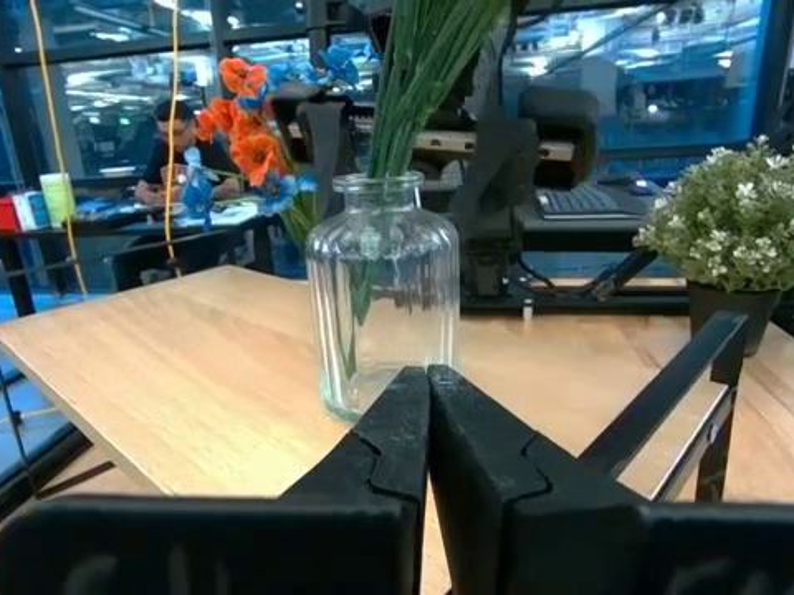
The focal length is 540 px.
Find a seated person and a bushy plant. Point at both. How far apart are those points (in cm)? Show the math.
Seated person: at (179, 134), depth ≈ 287.4 cm
Bushy plant: at (748, 215), depth ≈ 51.0 cm
Offset in the image plane ≈ 159.2 cm
Depth offset = 287.4 - 51.0 = 236.4 cm
Distance = √(offset in the image plane² + depth offset²) = √(159.2² + 236.4²) = 285.0 cm
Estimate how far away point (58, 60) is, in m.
3.448
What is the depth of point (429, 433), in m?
0.088
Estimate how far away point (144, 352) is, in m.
0.311
